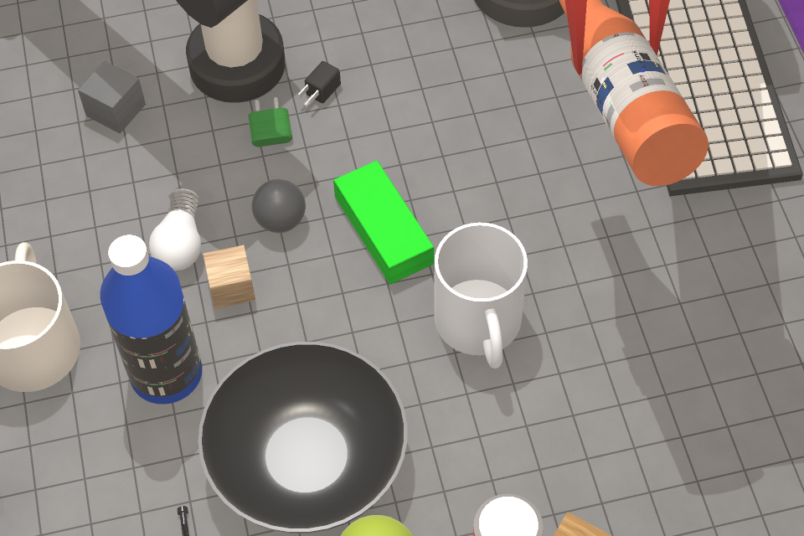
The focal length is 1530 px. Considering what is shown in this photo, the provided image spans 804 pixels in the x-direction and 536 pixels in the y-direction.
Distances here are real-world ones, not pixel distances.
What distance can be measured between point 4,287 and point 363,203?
1.106 ft

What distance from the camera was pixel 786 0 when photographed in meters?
2.541

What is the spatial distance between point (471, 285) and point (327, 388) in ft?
0.563

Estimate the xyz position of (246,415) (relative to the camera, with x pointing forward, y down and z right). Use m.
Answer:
(1.351, 0.130, -0.137)

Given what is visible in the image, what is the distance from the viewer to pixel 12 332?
4.620 feet

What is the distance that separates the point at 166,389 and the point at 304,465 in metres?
0.139

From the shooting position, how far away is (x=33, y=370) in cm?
135.0

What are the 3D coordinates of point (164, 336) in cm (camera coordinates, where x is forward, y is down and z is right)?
(127.6, 5.7, -19.8)

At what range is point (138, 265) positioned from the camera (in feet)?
3.970

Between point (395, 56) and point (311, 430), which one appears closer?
point (311, 430)

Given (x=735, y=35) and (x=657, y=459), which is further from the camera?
(x=735, y=35)

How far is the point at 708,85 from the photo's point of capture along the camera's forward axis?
60.28 inches

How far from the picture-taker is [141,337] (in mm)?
1266

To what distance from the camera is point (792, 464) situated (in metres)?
1.333

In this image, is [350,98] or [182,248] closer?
[182,248]

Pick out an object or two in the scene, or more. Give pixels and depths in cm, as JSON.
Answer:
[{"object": "ball", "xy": [278, 205], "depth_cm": 142.5}, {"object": "plug", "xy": [270, 126], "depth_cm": 151.3}]

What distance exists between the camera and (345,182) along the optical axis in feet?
4.777

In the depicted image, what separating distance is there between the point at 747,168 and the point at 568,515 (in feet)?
1.335
